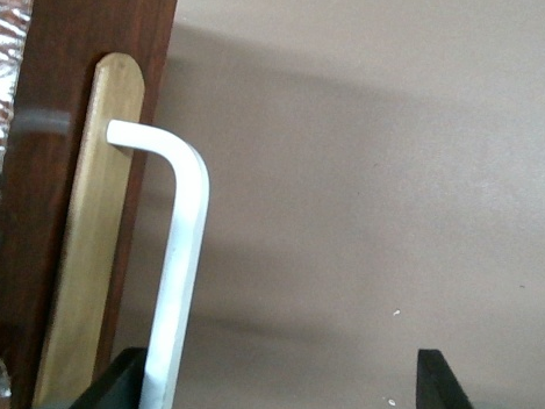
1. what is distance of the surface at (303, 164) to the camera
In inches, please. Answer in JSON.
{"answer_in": 11.2}
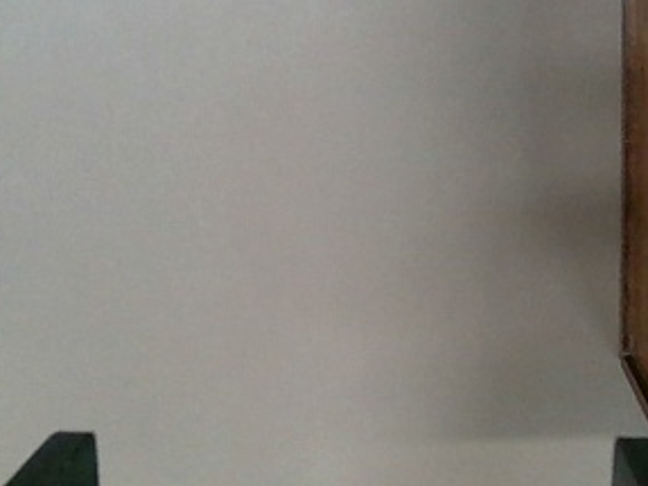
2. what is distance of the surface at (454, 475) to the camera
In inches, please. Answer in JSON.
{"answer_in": 27.8}
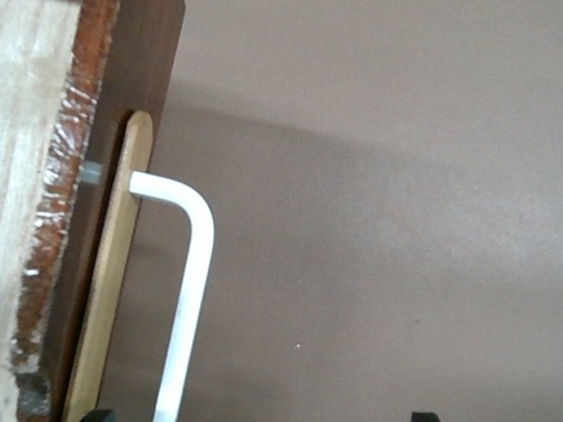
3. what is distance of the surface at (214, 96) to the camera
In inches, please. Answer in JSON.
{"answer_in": 13.0}
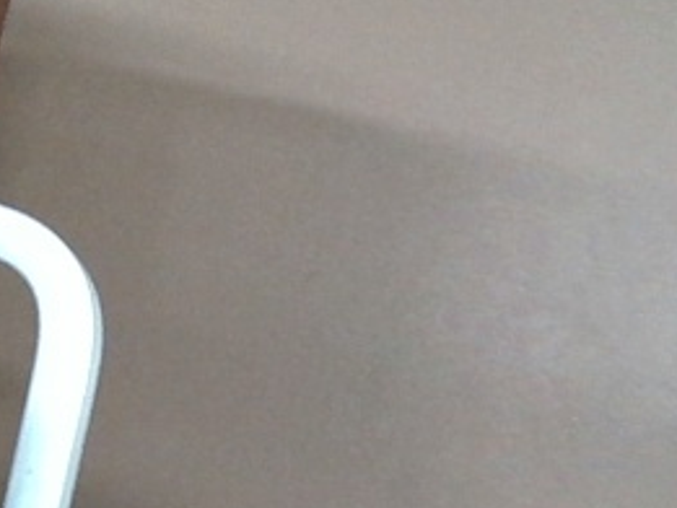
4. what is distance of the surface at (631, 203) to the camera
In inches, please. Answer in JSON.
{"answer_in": 11.9}
